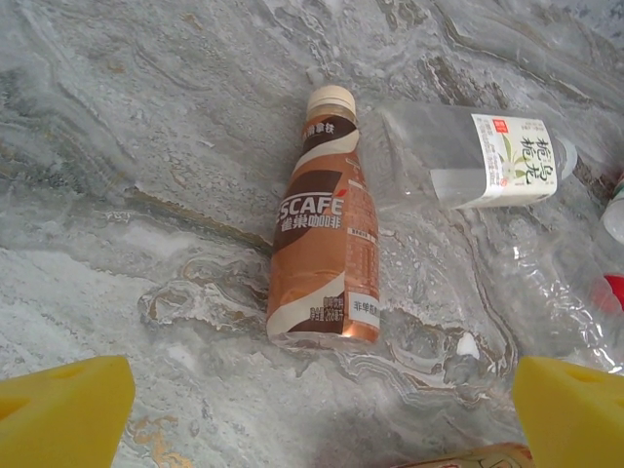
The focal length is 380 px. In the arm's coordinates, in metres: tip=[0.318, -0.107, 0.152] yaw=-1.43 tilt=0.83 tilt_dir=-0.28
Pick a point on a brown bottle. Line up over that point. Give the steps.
Brown bottle: at (324, 292)
Where the gripper would land: (221, 361)
Error right in the picture ≈ 0.035 m
Error up in the picture ≈ 0.033 m
Picture right, in the arm's axes = (cos(yaw), sin(yaw)) = (cos(-1.43), sin(-1.43)) = (0.140, -0.990)
Picture up, in the arm's axes = (-sin(yaw), cos(yaw)) = (0.990, 0.140)
Move = error right * picture right + error up * picture up = 0.035 * (0.140, -0.990) + 0.033 * (0.990, 0.140) = (0.038, -0.030) m
Goal = tip + move = (0.318, -0.107) + (0.038, -0.030) = (0.356, -0.137) m
Length of the move = sqrt(0.038^2 + (-0.030)^2) = 0.048 m
Already lined up (within 0.02 m)? 0.048 >= 0.02, so no
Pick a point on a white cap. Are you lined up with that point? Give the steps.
White cap: at (328, 95)
Where the gripper would land: (221, 361)
Error right in the picture ≈ 0.048 m
Error up in the picture ≈ 0.164 m
Picture right, in the arm's axes = (cos(yaw), sin(yaw)) = (cos(-1.43), sin(-1.43)) = (0.140, -0.990)
Picture up, in the arm's axes = (-sin(yaw), cos(yaw)) = (0.990, 0.140)
Move = error right * picture right + error up * picture up = 0.048 * (0.140, -0.990) + 0.164 * (0.990, 0.140) = (0.169, -0.025) m
Goal = tip + move = (0.318, -0.107) + (0.169, -0.025) = (0.487, -0.132) m
Length of the move = sqrt(0.169^2 + (-0.025)^2) = 0.171 m
Lined up (within 0.02 m)? 0.171 >= 0.02, so no
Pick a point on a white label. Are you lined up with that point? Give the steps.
White label: at (517, 145)
Where the gripper would land: (221, 361)
Error right in the picture ≈ 0.191 m
Error up in the picture ≈ 0.149 m
Picture right, in the arm's axes = (cos(yaw), sin(yaw)) = (cos(-1.43), sin(-1.43)) = (0.140, -0.990)
Picture up, in the arm's axes = (-sin(yaw), cos(yaw)) = (0.990, 0.140)
Move = error right * picture right + error up * picture up = 0.191 * (0.140, -0.990) + 0.149 * (0.990, 0.140) = (0.174, -0.168) m
Goal = tip + move = (0.318, -0.107) + (0.174, -0.168) = (0.492, -0.275) m
Length of the move = sqrt(0.174^2 + (-0.168)^2) = 0.242 m
Lined up (within 0.02 m)? 0.242 >= 0.02, so no
